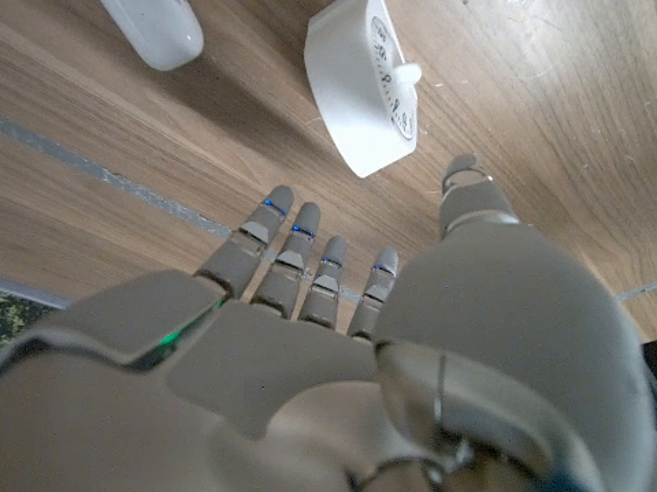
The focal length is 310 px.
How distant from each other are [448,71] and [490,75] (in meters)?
0.032

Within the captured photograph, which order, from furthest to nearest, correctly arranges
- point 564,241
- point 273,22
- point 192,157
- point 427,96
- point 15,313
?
point 15,313 → point 564,241 → point 192,157 → point 427,96 → point 273,22

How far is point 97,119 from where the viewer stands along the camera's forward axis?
10.01 inches

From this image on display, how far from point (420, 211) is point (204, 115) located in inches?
8.64

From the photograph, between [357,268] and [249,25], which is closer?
[249,25]

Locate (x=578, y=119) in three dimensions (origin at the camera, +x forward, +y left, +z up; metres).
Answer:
(0.251, -0.206, 0.096)

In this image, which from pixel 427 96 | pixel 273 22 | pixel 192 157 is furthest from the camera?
pixel 192 157

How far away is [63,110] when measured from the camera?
9.80 inches

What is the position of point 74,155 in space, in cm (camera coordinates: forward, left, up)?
(27.8, 22.2, 7.3)

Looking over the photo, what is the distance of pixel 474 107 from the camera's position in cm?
24.4

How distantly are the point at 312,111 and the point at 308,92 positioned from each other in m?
0.014

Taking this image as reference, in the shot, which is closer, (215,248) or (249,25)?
(249,25)

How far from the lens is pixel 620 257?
1.246ft

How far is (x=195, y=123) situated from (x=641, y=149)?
0.389 meters

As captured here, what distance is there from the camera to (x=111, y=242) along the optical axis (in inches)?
14.19

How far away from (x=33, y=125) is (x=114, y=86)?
8.5cm

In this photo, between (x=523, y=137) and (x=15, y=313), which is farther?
(x=15, y=313)

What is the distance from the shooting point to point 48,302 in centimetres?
43.8

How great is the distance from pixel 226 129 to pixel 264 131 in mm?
31

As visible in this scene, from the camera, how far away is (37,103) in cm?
24.5

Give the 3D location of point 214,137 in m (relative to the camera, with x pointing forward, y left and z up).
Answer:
(0.265, 0.096, 0.085)

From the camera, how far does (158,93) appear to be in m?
0.239

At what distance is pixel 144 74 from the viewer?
0.229m
